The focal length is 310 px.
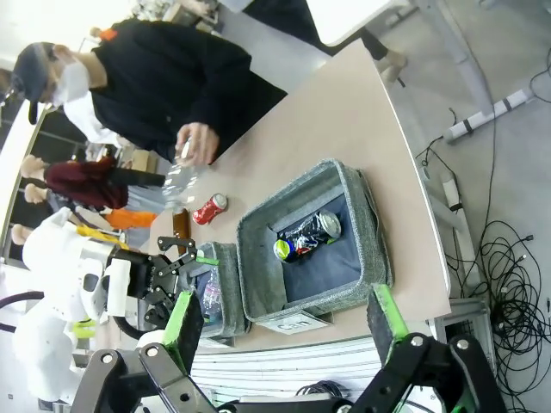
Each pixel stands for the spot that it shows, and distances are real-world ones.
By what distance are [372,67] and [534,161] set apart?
98.4cm

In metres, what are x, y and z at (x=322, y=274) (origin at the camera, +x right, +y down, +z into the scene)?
(0.085, 0.112, 0.560)

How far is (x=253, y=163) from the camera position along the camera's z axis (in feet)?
2.686

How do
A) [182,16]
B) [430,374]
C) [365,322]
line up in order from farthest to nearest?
[182,16] → [365,322] → [430,374]

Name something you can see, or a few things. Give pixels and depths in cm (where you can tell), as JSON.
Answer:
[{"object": "clear bottle", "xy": [177, 184]}, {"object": "basket", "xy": [361, 216], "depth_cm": 44.7}, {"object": "dark can", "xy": [306, 235], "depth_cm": 54.9}]

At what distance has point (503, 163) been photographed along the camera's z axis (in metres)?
1.093

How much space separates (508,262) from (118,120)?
1.536 metres

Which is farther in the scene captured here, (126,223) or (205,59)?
(126,223)

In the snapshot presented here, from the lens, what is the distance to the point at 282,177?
2.340ft

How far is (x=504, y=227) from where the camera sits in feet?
3.449

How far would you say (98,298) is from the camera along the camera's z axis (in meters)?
0.392

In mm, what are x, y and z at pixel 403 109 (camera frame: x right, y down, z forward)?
(743, -604, 1645)

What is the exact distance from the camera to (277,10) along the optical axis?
3.830 ft

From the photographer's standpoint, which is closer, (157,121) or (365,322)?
(365,322)

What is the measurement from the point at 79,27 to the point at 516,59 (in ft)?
17.968

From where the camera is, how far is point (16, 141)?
181.27 inches

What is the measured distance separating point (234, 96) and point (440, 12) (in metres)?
0.701

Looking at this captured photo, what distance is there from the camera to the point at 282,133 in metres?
0.748
